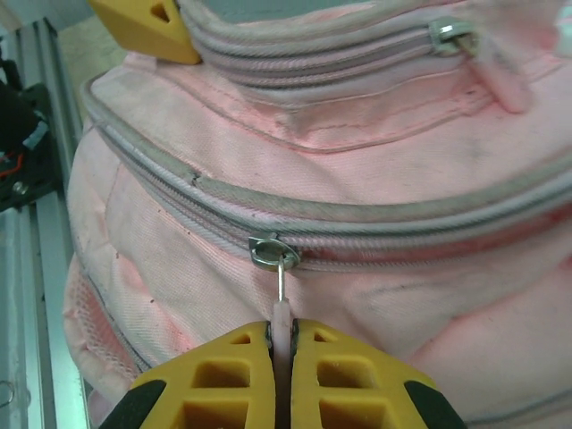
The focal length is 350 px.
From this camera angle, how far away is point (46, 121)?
407 mm

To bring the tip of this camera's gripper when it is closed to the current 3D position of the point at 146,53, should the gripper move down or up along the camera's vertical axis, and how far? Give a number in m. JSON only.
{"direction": "up", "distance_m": 0.094}

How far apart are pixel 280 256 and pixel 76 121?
1.398 feet

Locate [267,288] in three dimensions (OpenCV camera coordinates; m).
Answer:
(-0.004, 0.019, 0.089)

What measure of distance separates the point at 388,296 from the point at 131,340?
9.6 centimetres

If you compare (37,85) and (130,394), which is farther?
(37,85)

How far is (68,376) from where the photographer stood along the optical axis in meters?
0.25

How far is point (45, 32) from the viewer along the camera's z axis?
55.3 cm

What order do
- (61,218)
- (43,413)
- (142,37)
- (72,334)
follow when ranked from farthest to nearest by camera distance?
(61,218) > (43,413) > (72,334) > (142,37)

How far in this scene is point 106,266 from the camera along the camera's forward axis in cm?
14.9

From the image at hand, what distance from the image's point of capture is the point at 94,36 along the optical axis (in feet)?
1.70

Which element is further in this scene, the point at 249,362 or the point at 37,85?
the point at 37,85

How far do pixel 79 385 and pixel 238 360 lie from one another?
0.23 metres

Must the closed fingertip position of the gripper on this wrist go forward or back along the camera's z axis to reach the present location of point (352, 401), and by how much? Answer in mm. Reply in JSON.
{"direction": "back", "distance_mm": 36}

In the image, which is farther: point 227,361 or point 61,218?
point 61,218

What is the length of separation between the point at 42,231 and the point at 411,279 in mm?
348

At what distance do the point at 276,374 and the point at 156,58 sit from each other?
12.3 cm

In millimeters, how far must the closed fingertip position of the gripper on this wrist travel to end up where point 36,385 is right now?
249

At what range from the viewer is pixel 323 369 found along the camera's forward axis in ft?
0.23

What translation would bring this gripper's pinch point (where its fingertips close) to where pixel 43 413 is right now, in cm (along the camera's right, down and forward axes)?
(-16.3, 10.1, 14.2)

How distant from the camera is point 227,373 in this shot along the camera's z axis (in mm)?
72

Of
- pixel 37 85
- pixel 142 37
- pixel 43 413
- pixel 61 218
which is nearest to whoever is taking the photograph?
pixel 142 37

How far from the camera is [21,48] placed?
54.1cm

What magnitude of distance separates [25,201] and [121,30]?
307mm

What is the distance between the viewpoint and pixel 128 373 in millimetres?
155

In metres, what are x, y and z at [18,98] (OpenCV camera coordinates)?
(-0.281, -0.120, 0.370)

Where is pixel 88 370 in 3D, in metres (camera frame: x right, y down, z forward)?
(-0.092, 0.074, 0.164)
